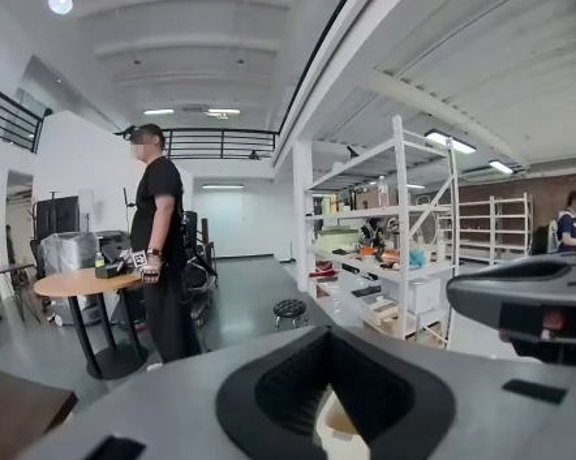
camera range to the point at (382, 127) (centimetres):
254.3
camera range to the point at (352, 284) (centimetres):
211.9
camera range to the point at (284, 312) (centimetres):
179.7
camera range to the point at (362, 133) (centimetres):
283.4
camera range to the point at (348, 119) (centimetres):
246.1
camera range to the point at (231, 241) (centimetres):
567.9
